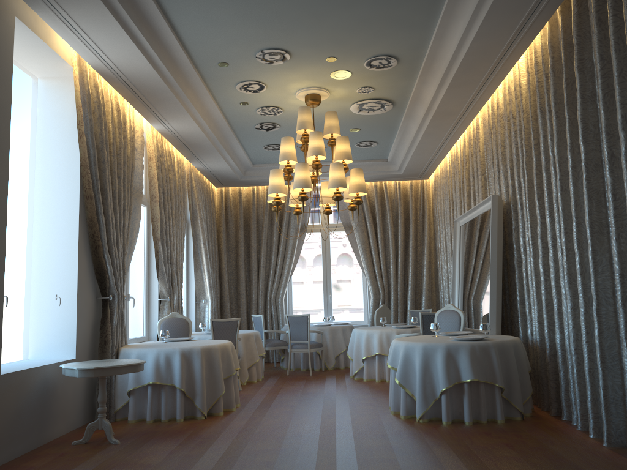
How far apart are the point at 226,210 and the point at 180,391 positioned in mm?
7028

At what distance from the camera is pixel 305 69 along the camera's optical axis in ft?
23.2

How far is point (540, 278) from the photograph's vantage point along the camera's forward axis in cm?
634

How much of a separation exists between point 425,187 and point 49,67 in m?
8.55

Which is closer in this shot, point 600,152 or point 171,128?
point 600,152

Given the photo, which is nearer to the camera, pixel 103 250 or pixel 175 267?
pixel 103 250

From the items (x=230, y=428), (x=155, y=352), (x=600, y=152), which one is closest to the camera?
(x=600, y=152)

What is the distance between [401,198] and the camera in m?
12.6

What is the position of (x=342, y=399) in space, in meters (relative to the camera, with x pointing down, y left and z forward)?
(2.21, -0.39, 7.26)

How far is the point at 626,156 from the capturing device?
4.29 meters

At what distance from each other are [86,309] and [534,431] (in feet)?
16.5

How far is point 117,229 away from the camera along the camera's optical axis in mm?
6842

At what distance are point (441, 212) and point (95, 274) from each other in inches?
297

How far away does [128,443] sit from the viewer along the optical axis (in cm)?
525

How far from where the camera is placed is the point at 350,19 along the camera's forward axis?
585cm

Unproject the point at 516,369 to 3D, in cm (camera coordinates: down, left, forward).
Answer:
(144, -218, 582)

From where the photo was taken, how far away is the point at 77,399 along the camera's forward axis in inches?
238

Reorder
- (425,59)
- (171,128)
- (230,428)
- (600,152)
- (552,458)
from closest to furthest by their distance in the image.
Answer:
(552,458), (600,152), (230,428), (425,59), (171,128)

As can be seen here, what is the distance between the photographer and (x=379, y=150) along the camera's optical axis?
433 inches

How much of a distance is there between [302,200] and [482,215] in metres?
2.65

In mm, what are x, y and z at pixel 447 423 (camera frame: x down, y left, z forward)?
(1965, -1392, 5649)

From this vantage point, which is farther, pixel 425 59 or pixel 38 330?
pixel 425 59

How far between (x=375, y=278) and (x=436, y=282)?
1433 millimetres
